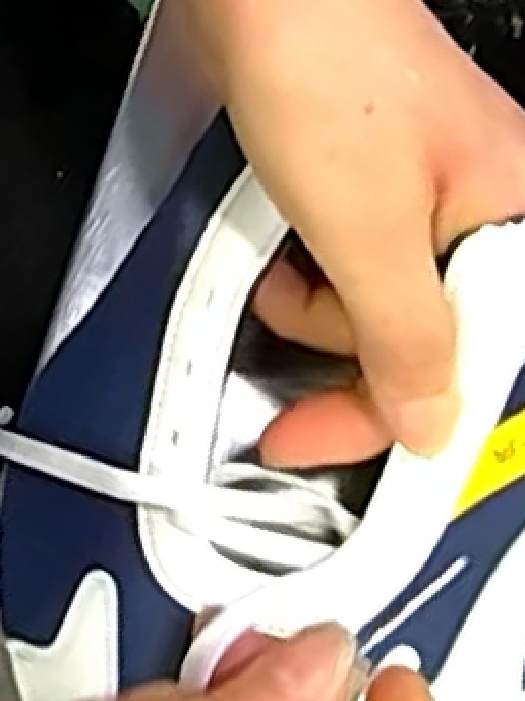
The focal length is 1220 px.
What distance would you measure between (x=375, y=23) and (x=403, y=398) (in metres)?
0.078

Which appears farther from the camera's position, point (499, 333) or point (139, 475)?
point (139, 475)

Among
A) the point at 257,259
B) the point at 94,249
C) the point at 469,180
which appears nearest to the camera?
the point at 469,180

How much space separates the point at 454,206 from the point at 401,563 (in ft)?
0.283

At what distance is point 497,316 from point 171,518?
0.091 m

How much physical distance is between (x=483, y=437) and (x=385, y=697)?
0.061m

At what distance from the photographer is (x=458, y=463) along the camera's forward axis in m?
0.272

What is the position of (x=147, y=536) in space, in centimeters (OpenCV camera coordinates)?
(-2.7, 4.3, 29.0)

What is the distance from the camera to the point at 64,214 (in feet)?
1.531

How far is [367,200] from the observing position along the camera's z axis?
0.759 feet

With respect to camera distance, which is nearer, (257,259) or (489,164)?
(489,164)

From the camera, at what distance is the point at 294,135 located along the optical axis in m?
0.232

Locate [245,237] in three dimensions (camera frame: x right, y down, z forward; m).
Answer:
(-0.004, -0.025, 0.271)

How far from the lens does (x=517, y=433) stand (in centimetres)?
26.5

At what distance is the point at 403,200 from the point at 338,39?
0.033 metres

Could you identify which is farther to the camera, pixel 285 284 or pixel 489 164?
pixel 285 284

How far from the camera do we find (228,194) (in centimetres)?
27.6

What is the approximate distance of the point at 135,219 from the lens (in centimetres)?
34.1

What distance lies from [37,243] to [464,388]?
0.246 meters

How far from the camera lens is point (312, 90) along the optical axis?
0.755 ft

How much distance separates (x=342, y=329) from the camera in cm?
28.5

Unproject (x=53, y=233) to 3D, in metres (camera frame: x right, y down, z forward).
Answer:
(-0.080, -0.045, 0.467)

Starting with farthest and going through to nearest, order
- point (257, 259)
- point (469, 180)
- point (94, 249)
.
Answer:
point (94, 249), point (257, 259), point (469, 180)
